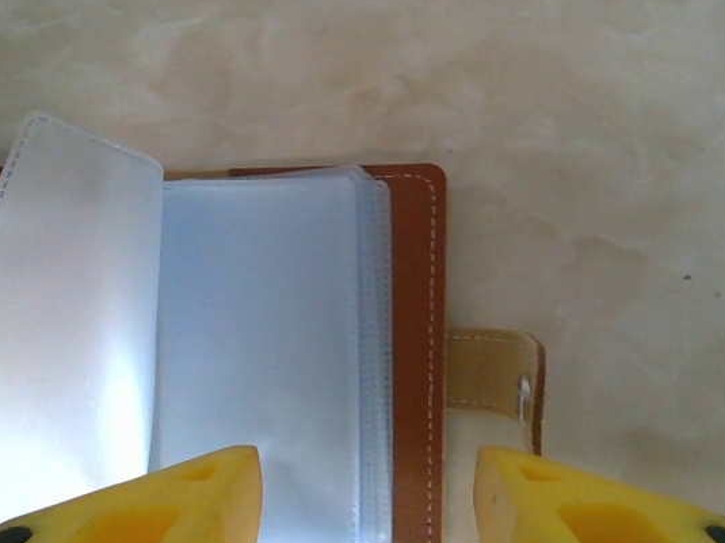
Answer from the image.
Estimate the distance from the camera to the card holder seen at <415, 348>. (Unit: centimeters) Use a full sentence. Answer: The image puts the card holder seen at <415, 348> at a depth of 13.1 cm.
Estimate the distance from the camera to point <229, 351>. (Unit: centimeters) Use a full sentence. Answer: The image puts point <229, 351> at a depth of 13.5 cm.
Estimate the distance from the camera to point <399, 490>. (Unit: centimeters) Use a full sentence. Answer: The image puts point <399, 490> at a depth of 13.0 cm.
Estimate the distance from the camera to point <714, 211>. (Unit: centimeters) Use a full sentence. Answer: The image puts point <714, 211> at a depth of 13.2 cm.
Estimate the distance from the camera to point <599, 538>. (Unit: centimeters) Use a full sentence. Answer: The image puts point <599, 538> at a depth of 7.1 cm.
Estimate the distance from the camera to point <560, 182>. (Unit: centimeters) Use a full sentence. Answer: The image puts point <560, 182> at a depth of 13.7 cm.
